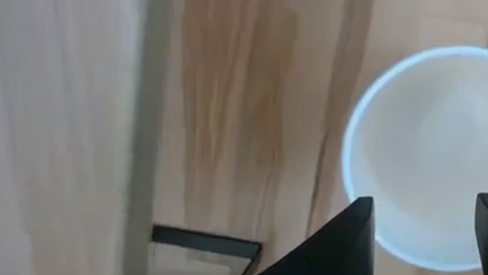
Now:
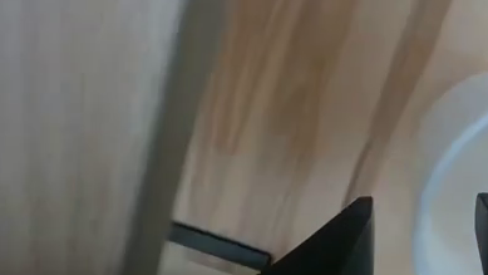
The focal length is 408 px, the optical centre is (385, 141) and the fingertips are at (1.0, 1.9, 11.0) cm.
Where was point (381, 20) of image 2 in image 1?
[320, 32]
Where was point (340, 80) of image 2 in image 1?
[294, 88]
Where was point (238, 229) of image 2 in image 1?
[229, 225]
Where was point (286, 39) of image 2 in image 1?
[245, 61]
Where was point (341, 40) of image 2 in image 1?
[290, 54]
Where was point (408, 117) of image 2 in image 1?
[354, 109]
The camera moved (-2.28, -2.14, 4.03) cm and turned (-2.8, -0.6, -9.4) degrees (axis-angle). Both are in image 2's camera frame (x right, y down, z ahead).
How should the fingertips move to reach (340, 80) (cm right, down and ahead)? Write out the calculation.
In image 1: (294, 88)
Lens distortion: small
Without the rotation = (294, 88) rotated by (2.8, 0.6, 9.4) degrees = (309, 54)
Disparity in x = 309 − 340 = -31 px
Pixels from centre = 309 − 385 = -76 px
Depth = (focal length × move right − pixels from centre × move ahead) / disparity = (408 × (-2.28) − (-76) × 4.03) / (-31) = (-930.24 − (-306.28)) / (-31) = -623.96 / (-31) = 20.1 cm
Right of the camera = (x − centre x) × depth / focal length = (340 − 385) × 20.1 / 408 = -2.2 cm
Down from the camera = (y − centre y) × depth / focal length = (80 − 141) × 20.1 / 408 = -3.0 cm
From the fingertips = (right, down, depth) − fingertips = (-2.2, -3.0, 20.1) − (1.0, 1.9, 11.0) = (-3.2, -4.9, 9.1) cm
Between the fingers? no
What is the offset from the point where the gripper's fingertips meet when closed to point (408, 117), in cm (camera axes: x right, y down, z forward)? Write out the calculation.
In image 1: (354, 109)
Lens distortion: small
Without the rotation = (354, 109) rotated by (2.8, 0.6, 9.4) degrees = (365, 85)
Disparity in x = 365 − 408 = -43 px
Pixels from centre = 365 − 385 = -20 px
Depth = (focal length × move right − pixels from centre × move ahead) / disparity = (408 × (-2.28) − (-20) × 4.03) / (-43) = (-930.24 − (-80.6)) / (-43) = -849.64 / (-43) = 19.8 cm
Right of the camera = (x − centre x) × depth / focal length = (408 − 385) × 19.8 / 408 = 1.1 cm
Down from the camera = (y − centre y) × depth / focal length = (117 − 141) × 19.8 / 408 = -1.2 cm
From the fingertips = (right, down, depth) − fingertips = (1.1, -1.2, 19.8) − (1.0, 1.9, 11.0) = (0.1, -3.1, 8.8) cm
Between the fingers? no
